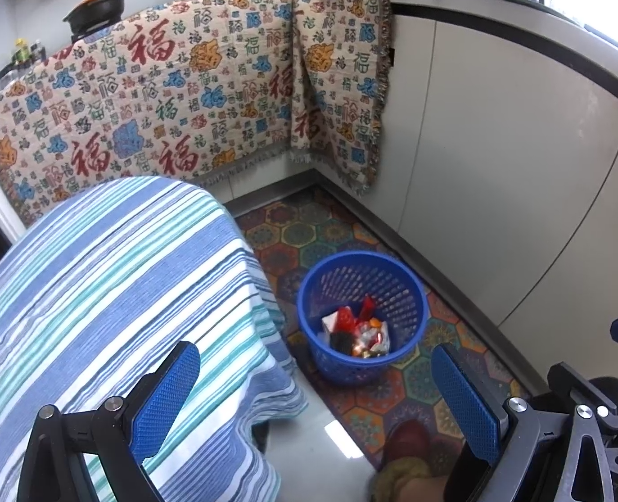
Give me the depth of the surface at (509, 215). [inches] 18.5 inches from the camera.
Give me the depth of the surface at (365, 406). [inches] 23.3 inches from the camera.
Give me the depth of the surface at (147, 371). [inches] 8.5 inches from the camera.
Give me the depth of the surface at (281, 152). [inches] 37.6 inches from the camera.
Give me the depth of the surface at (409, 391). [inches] 23.9 inches from the camera.
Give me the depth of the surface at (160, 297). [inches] 10.8 inches from the camera.
